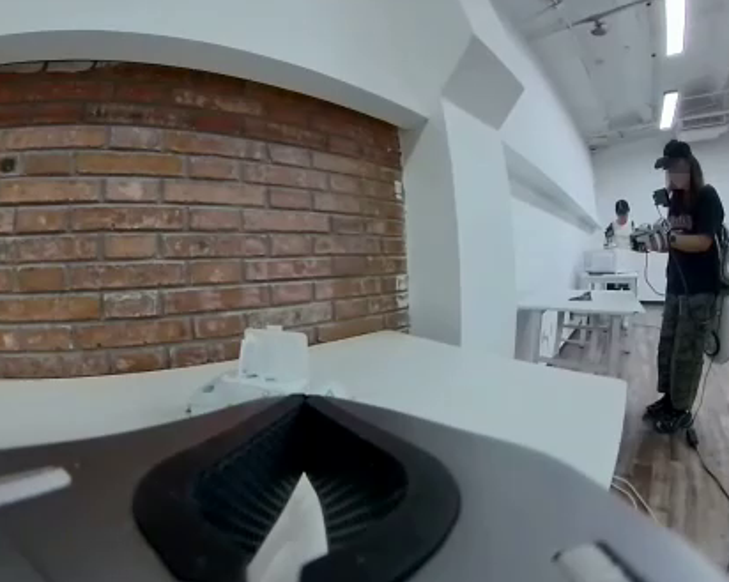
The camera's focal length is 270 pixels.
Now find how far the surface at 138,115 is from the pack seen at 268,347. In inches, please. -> 21.5
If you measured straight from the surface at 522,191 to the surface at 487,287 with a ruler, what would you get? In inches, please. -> 48.3
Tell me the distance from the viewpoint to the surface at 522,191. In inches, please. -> 64.7
